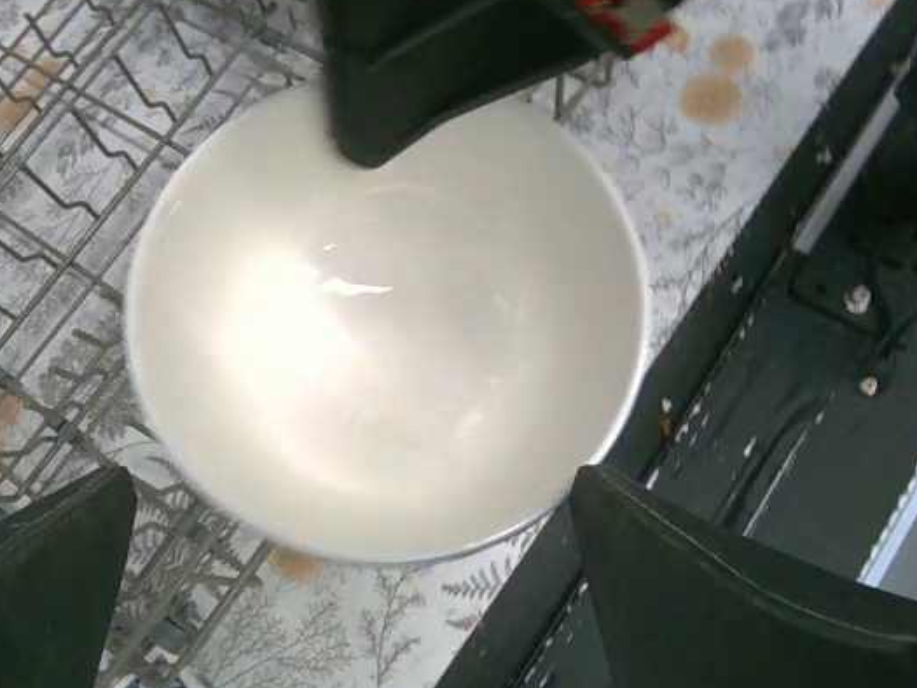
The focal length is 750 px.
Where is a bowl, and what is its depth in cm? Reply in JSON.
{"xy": [388, 316], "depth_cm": 21.3}
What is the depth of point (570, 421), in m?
0.17
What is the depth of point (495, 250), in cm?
20.5
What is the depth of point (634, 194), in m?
0.50
